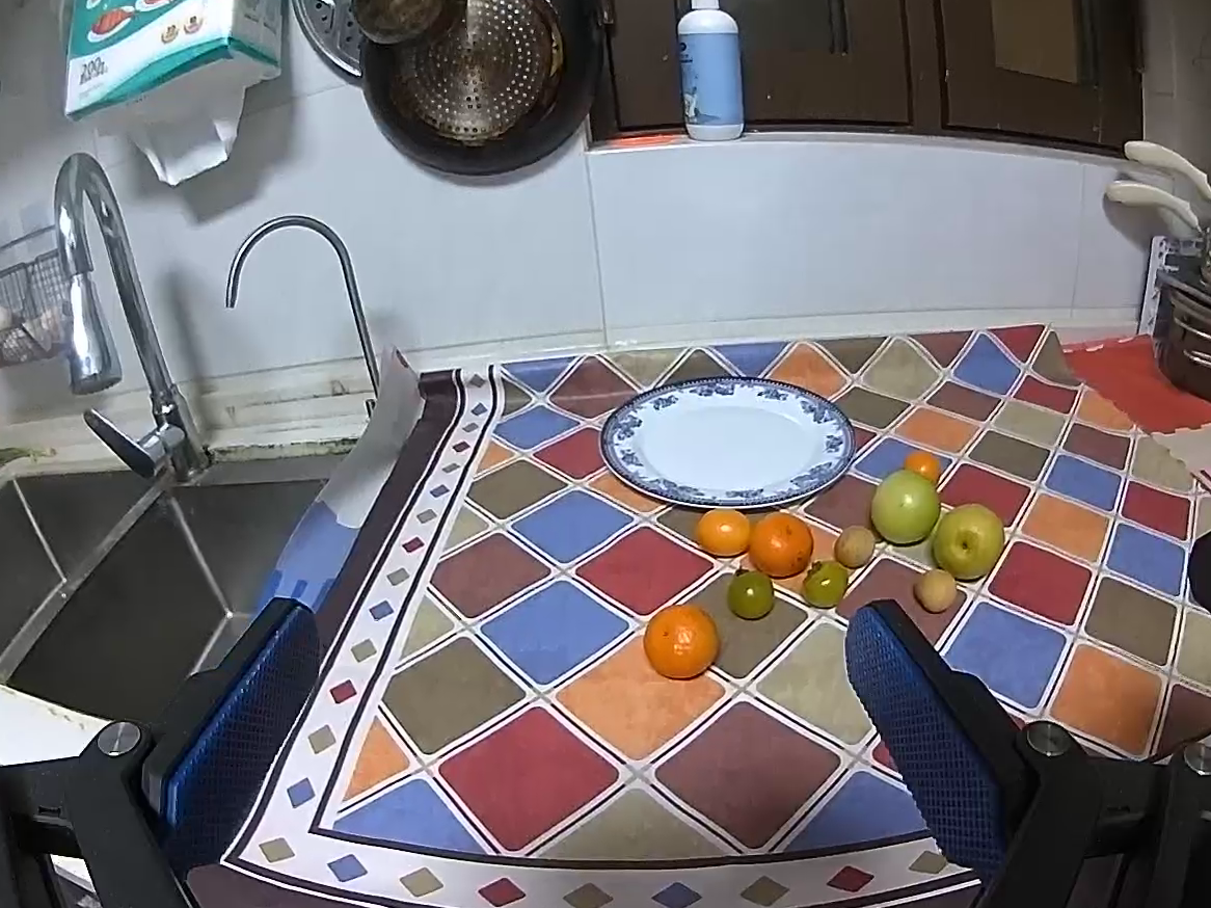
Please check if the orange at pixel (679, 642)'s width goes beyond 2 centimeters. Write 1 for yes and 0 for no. 1
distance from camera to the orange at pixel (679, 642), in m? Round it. roughly 0.32 meters
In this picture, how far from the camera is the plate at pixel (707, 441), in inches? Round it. roughly 22 inches
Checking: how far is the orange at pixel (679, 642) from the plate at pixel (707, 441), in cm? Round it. roughly 26 centimeters
